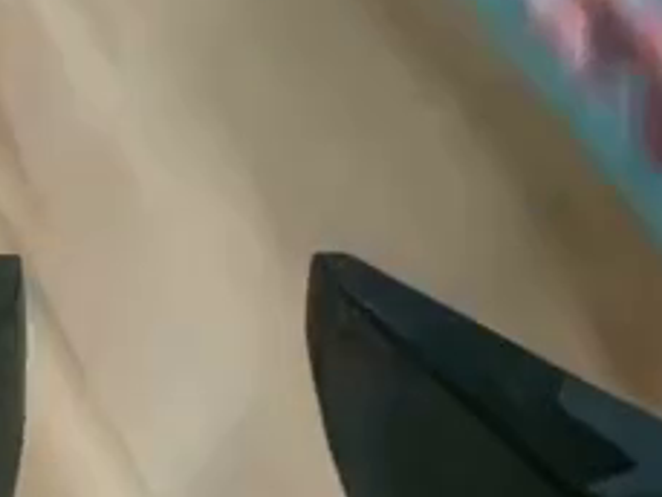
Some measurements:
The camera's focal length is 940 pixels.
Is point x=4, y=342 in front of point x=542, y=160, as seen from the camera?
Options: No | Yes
Yes
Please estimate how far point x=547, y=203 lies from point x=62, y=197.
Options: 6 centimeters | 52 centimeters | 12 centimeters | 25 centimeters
12 centimeters
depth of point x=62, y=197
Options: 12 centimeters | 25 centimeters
25 centimeters
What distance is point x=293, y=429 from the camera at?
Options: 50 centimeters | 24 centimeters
24 centimeters
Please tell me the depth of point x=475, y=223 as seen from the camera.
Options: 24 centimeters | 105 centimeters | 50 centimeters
24 centimeters
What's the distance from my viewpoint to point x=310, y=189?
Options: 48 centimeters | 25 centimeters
25 centimeters
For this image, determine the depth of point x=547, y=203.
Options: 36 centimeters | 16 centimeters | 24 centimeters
24 centimeters
